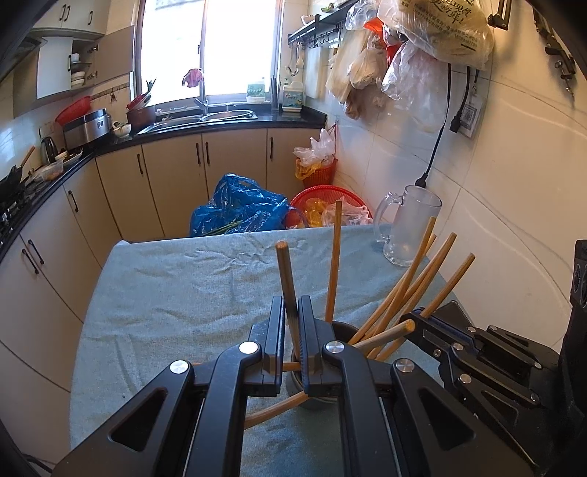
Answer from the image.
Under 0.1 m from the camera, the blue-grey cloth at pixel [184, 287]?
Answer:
no
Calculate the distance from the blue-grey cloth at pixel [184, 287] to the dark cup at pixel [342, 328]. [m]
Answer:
0.268 m
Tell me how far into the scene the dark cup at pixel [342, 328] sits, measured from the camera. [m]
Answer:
0.209 m
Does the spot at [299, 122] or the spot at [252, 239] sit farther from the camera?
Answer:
the spot at [299, 122]
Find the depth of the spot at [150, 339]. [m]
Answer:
0.262 m
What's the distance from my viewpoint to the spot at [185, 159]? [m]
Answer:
1.112 m
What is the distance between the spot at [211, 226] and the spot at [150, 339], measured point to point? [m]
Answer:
0.475 m
